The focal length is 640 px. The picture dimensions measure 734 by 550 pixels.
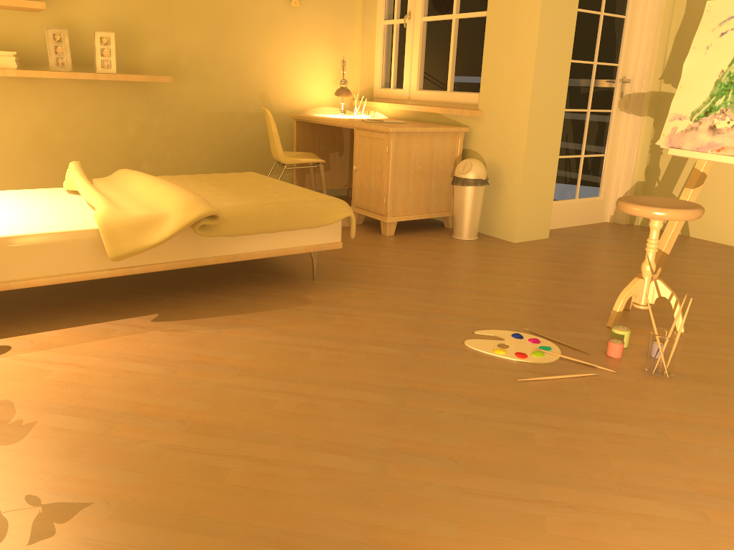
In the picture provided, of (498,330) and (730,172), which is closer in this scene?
(498,330)

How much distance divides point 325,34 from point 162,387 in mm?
3976

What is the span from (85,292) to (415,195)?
2.26 m

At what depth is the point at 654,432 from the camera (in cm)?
194

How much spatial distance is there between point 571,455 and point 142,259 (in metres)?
1.86

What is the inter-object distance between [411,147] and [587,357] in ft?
7.23

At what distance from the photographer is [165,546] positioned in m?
1.38

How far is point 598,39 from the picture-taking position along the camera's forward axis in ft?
14.8

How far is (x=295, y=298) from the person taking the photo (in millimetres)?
2989

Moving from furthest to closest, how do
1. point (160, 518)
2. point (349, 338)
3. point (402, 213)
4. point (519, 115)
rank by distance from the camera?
point (402, 213) → point (519, 115) → point (349, 338) → point (160, 518)

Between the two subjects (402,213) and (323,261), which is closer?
(323,261)

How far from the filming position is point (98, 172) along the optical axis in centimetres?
456

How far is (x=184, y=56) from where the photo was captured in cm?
468

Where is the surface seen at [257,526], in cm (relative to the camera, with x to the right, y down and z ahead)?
(-25, 58, 146)

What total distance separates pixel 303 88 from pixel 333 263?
228 cm

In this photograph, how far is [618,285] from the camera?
342cm

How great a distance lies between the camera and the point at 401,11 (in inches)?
203

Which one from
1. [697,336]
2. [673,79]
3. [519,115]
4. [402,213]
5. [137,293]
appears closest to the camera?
[697,336]

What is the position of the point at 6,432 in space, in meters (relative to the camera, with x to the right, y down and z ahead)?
(-1.01, 0.44, 1.79)

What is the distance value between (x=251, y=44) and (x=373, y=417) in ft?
12.6

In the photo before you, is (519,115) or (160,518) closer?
(160,518)

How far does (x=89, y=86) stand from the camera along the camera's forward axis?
14.4 feet

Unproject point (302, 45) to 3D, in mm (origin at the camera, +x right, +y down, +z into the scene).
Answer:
(-523, -1873, 5182)
